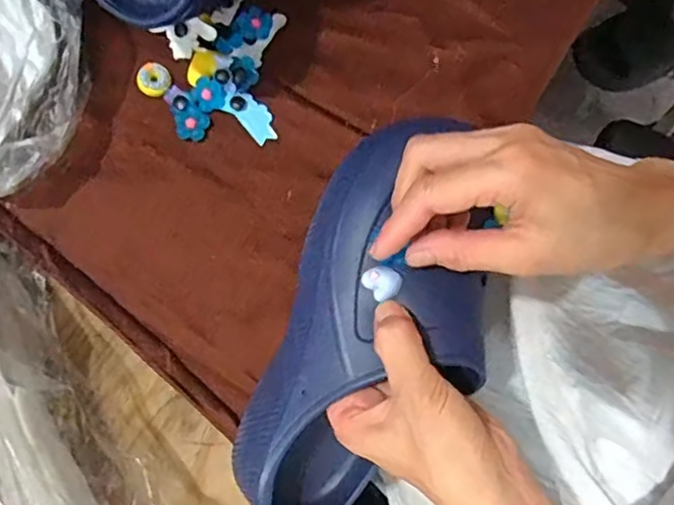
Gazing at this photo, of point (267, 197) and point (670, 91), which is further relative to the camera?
point (670, 91)

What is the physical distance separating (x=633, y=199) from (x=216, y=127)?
0.281 m

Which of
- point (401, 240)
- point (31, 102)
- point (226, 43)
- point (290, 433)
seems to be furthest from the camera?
point (226, 43)

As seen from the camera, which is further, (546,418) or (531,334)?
(531,334)

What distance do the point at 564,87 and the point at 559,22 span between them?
2.366 ft

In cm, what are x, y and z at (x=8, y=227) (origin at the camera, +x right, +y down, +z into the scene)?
(-23.9, -1.8, 43.2)

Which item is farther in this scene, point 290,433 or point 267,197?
point 267,197

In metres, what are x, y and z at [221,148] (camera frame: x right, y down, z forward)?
(-0.084, -0.076, 0.436)

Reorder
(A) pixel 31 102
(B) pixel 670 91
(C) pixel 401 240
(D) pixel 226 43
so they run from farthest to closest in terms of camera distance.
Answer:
1. (B) pixel 670 91
2. (D) pixel 226 43
3. (A) pixel 31 102
4. (C) pixel 401 240

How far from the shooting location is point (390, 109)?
43.5 cm

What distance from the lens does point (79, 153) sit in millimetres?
445

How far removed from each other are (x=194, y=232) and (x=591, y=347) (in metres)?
0.294

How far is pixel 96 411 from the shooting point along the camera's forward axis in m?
0.414

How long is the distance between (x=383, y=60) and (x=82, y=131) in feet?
0.756

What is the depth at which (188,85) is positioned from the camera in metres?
0.439

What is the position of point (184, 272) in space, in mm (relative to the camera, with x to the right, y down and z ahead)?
(-109, 15, 428)

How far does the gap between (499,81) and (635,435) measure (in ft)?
0.819

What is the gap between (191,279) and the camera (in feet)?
1.402

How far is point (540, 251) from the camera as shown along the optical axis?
0.925ft

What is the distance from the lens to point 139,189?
0.437 m

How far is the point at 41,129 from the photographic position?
398mm

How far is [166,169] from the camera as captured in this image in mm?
437

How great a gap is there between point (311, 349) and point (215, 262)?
132mm
